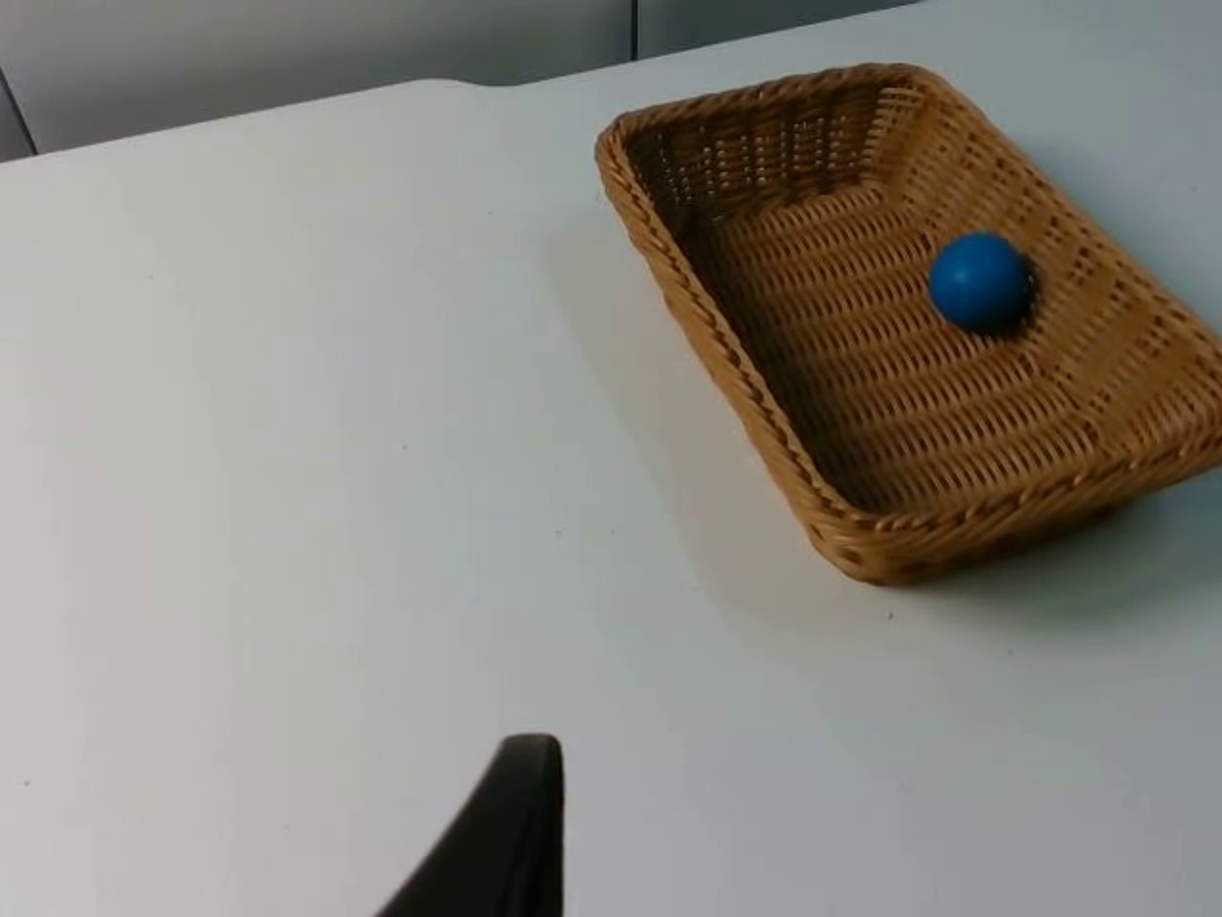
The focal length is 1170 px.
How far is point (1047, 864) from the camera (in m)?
0.40
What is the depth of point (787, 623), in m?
0.47
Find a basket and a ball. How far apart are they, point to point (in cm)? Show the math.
Basket: pixel (716, 344), depth: about 48.8 cm
Ball: pixel (978, 281), depth: about 56.2 cm
Difference across the image: about 13.6 cm
Depth difference = 56.2 - 48.8 = 7.4 cm
Straight-line distance = sqrt(difference across the image^2 + depth difference^2) = sqrt(13.6^2 + 7.4^2) = 15.5 cm
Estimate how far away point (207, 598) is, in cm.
47.6
